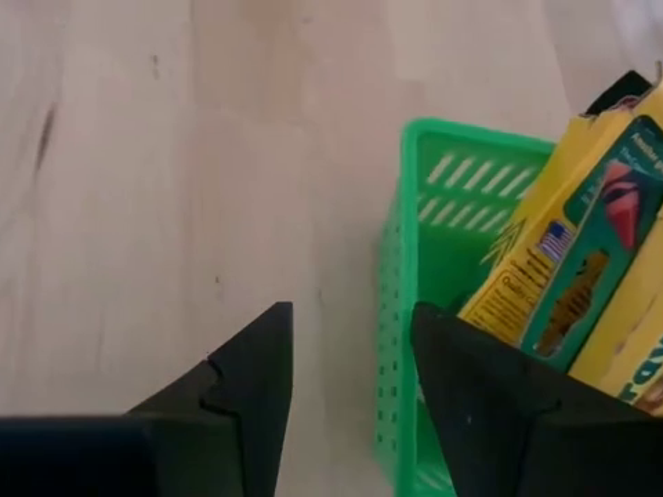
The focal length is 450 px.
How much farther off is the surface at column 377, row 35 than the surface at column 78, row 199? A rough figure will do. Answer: Close to 6 cm.
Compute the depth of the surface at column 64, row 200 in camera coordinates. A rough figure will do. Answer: It's about 15 cm away.
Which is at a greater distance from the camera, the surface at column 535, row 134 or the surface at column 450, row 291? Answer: It would be the surface at column 535, row 134.
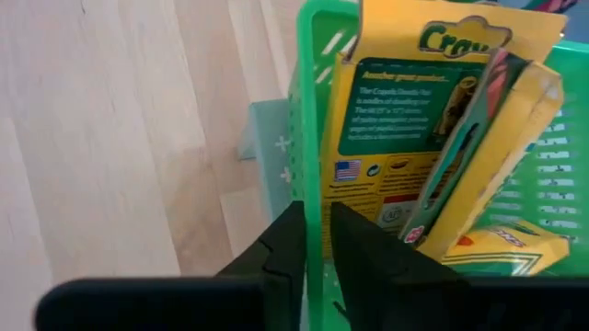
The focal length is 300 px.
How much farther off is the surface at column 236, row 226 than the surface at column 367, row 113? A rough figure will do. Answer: Close to 17 cm.
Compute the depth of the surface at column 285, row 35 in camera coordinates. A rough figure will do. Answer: It's about 30 cm away.
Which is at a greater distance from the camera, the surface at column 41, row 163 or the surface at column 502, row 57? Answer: It would be the surface at column 41, row 163.
